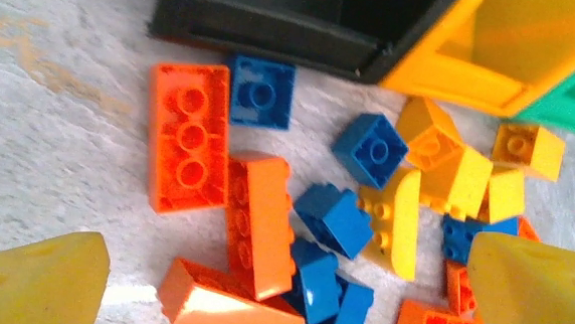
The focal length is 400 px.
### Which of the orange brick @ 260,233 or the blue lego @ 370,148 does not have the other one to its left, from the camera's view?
the orange brick

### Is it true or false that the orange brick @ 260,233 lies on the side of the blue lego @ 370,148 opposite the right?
true

